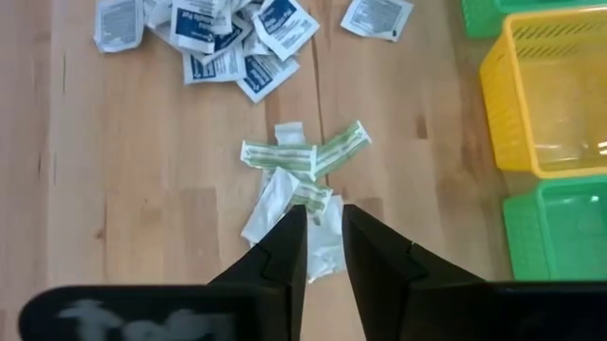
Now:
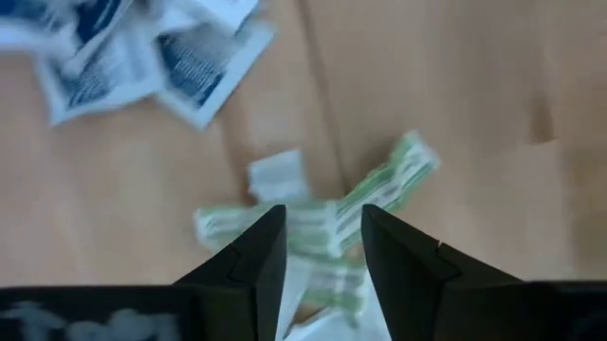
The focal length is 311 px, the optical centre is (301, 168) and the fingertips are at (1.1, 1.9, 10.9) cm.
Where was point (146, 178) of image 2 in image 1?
[219, 122]
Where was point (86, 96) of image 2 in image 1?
[204, 75]
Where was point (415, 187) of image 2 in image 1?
[358, 150]
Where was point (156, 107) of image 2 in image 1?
[236, 88]
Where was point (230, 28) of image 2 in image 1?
[281, 59]
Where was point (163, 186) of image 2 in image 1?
[227, 127]
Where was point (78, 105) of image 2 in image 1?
[199, 78]
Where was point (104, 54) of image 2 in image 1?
[220, 59]
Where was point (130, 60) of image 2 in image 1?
[230, 64]
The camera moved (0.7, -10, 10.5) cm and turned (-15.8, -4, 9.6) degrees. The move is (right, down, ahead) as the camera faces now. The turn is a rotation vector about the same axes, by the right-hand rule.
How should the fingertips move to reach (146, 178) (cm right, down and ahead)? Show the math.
Match in image 1: (219, 122)
Lens distortion: small
Without the rotation = (219, 122) rotated by (15.8, 4, -9.6) degrees = (222, 44)
Shift in y = 44 - 178 = -134 px
Pixels from centre = 44 - 168 = -124 px
Depth = (focal length · move down - pixels from centre · move ahead) / shift = (311 · (-10) - (-124) · 10.5) / (-134) = (-3110 - (-1302)) / (-134) = -1808 / (-134) = 13.5 cm
Right of the camera = (x - centre x) · depth / focal length = (146 - 301) · 13.5 / 311 = -6.7 cm
Down from the camera = (y - centre y) · depth / focal length = (178 - 168) · 13.5 / 311 = 0.4 cm
Offset = (right, down, depth) - fingertips = (-6.7, 0.4, 13.5) - (1.1, 1.9, 10.9) = (-7.8, -1.5, 2.6) cm
Between the fingers? no
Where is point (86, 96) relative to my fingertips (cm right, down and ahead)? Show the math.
Match in image 1: (204, 75)
Lens distortion: small
Without the rotation = (204, 75) rotated by (15.8, 4, -9.6) degrees = (194, -7)
Shift in x = 194 - 86 = 108 px
Pixels from centre = 194 - 301 = -107 px
Depth = (focal length · move right - pixels from centre · move ahead) / shift = (311 · 0.7 - (-107) · 10.5) / 108 = (217.7 - (-1123.5)) / 108 = 1341.2 / 108 = 12.4 cm
Right of the camera = (x - centre x) · depth / focal length = (86 - 301) · 12.4 / 311 = -8.6 cm
Down from the camera = (y - centre y) · depth / focal length = (96 - 168) · 12.4 / 311 = -2.9 cm
Offset = (right, down, depth) - fingertips = (-8.6, -2.9, 12.4) - (1.1, 1.9, 10.9) = (-9.7, -4.8, 1.5) cm
Between the fingers? no
